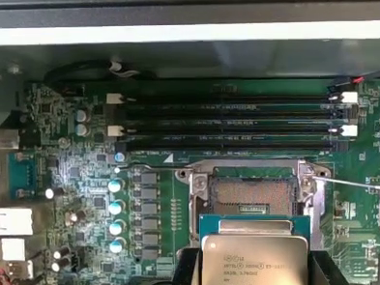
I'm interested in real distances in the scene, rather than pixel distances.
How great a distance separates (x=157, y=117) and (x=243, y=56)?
0.09 meters

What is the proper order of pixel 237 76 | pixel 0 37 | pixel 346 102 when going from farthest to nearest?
1. pixel 237 76
2. pixel 346 102
3. pixel 0 37

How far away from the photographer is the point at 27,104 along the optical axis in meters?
0.28

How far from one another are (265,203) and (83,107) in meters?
0.14

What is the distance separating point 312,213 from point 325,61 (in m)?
0.10

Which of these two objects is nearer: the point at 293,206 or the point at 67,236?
the point at 293,206

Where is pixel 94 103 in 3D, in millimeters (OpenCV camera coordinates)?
(-66, -27, 271)

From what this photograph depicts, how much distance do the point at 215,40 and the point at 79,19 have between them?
0.126 feet

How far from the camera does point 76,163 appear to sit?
0.901 feet

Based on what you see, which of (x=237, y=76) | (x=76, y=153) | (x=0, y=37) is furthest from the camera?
(x=76, y=153)

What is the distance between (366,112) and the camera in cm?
24.4

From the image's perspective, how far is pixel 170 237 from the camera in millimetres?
265

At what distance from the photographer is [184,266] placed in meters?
0.13

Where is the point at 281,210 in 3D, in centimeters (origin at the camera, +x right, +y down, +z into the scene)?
(6.1, 4.5, 24.8)

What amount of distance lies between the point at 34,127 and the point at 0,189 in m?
0.05

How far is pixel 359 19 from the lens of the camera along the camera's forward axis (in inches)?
3.89

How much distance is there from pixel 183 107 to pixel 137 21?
154mm

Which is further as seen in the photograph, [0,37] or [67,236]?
[67,236]

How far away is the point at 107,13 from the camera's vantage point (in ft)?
0.36

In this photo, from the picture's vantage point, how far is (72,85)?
0.27 meters

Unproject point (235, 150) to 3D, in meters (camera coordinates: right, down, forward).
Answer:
(0.031, 0.005, 0.255)

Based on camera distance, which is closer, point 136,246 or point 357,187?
point 357,187

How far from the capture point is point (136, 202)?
0.27 meters
